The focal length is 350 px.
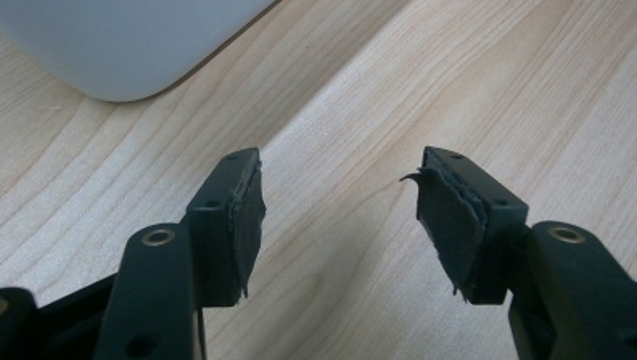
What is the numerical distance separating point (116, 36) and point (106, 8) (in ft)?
0.035

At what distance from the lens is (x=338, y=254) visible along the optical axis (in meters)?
0.125

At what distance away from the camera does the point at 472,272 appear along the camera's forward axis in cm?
7.5

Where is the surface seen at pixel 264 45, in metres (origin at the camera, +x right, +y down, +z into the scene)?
(-0.024, -0.059, 0.153)

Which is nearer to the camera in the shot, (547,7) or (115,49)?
(115,49)

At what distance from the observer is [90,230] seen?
0.124 metres

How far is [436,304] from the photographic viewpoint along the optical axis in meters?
0.121

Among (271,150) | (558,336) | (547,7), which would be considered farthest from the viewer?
(547,7)

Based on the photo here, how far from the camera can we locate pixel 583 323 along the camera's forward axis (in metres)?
0.049

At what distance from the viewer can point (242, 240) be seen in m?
0.080

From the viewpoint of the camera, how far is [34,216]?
0.125 m

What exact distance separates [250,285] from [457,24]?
0.478ft

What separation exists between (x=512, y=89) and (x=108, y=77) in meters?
0.160

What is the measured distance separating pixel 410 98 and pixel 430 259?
67mm

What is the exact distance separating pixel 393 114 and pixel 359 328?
8.3 cm

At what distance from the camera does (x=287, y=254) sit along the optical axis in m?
0.124

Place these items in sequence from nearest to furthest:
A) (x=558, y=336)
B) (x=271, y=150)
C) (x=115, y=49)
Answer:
(x=558, y=336) < (x=115, y=49) < (x=271, y=150)

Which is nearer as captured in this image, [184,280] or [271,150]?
[184,280]

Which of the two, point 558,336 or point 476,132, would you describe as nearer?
point 558,336

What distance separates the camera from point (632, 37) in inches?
6.44

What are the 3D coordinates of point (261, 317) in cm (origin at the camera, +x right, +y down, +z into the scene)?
(-1.9, 4.6, 11.7)

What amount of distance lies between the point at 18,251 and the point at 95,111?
0.058 metres

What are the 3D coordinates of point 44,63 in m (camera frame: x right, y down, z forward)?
(-0.091, -0.039, 0.114)
